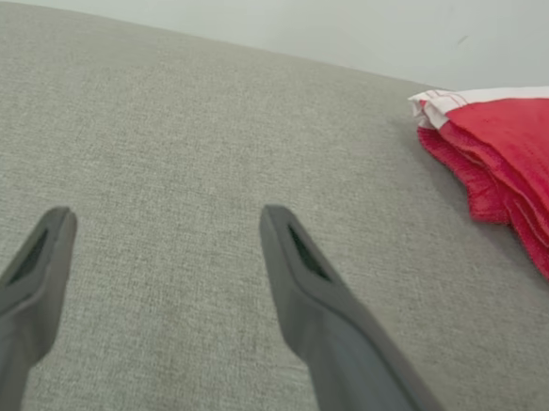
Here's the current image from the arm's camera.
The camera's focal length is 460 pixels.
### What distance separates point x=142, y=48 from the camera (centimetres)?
Measured from the camera, point x=142, y=48 is 37.1 centimetres away.

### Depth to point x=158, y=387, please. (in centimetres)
The distance between the lens and point x=158, y=387 is 17.1 centimetres.

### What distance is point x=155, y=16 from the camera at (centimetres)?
The camera is separated from point x=155, y=16 by 62.2 centimetres.

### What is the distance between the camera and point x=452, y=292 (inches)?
Looking through the camera, point x=452, y=292 is about 9.7 inches away.

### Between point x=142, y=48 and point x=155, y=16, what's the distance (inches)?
A straight line from point x=142, y=48 to point x=155, y=16 would be 11.4 inches long.

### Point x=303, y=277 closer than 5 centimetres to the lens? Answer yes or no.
no

